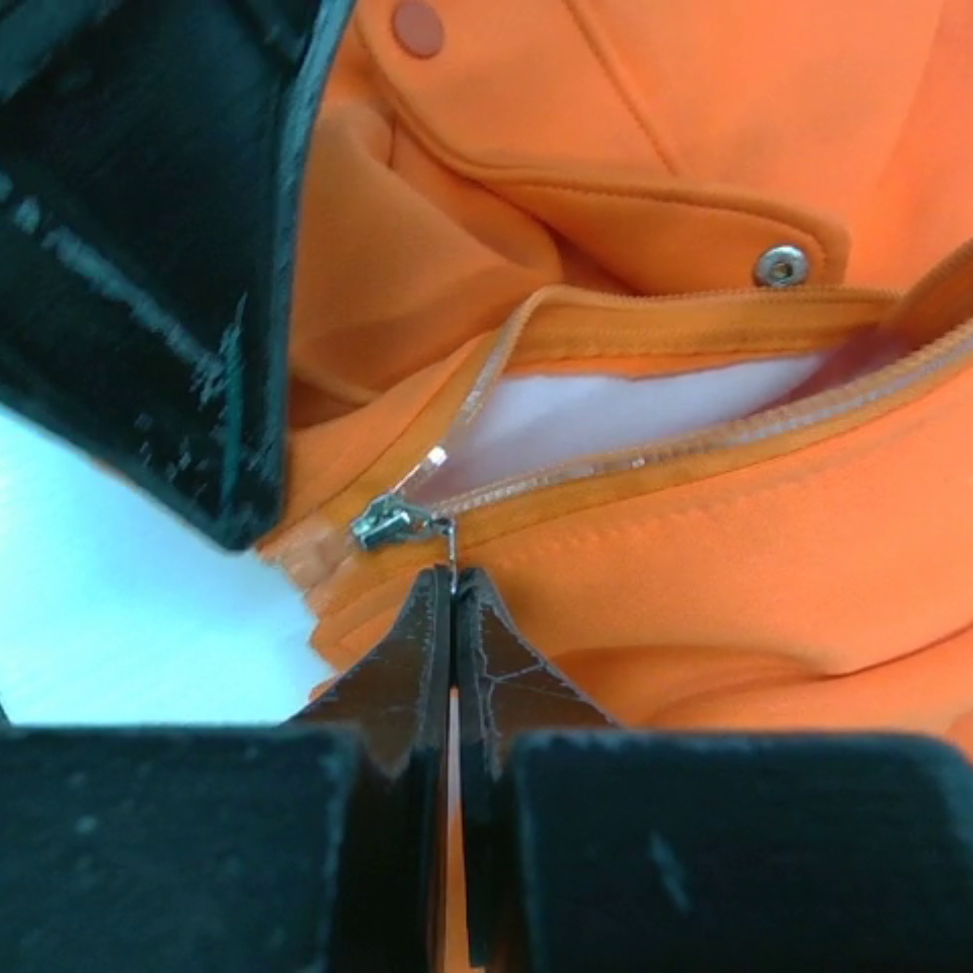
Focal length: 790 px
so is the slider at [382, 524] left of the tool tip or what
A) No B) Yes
B) Yes

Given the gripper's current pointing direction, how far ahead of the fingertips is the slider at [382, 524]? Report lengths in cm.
0.6 centimeters.

